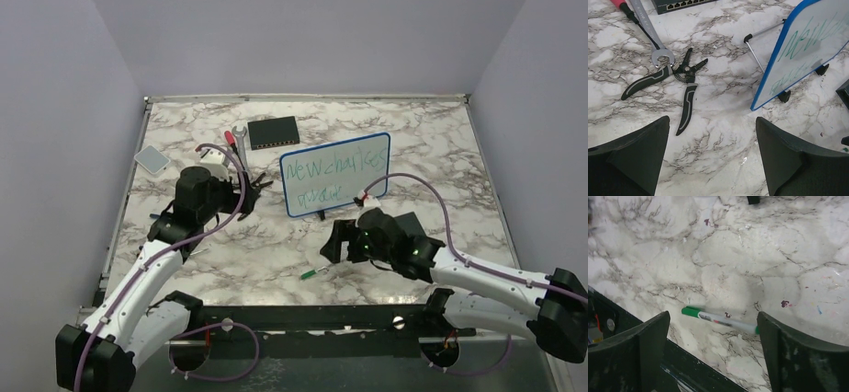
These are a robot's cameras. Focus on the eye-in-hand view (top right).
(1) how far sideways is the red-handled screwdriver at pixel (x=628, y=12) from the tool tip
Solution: left: 166 millimetres
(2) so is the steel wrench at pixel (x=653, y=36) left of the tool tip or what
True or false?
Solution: true
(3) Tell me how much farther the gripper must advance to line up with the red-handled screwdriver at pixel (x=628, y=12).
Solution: 240 millimetres
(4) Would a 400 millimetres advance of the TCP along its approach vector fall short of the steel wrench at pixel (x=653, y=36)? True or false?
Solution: false
